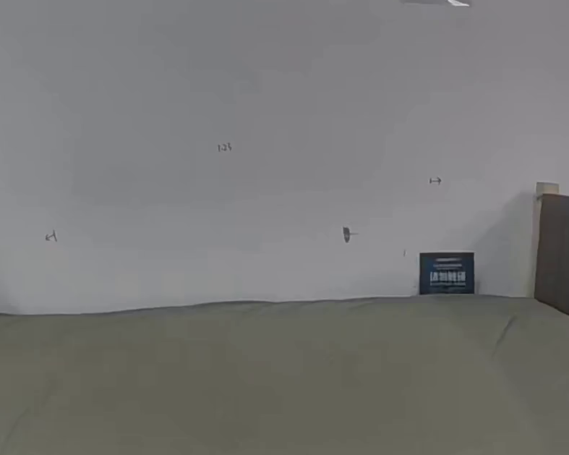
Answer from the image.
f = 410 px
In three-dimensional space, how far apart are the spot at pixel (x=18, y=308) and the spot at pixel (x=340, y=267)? 117.9 centimetres
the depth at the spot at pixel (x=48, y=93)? 121.5 centimetres
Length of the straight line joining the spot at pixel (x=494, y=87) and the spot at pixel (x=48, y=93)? 138.7 centimetres
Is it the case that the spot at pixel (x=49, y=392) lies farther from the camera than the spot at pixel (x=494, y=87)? No
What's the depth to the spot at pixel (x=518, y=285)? 119.3 centimetres
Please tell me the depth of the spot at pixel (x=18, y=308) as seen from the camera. 131.4 centimetres
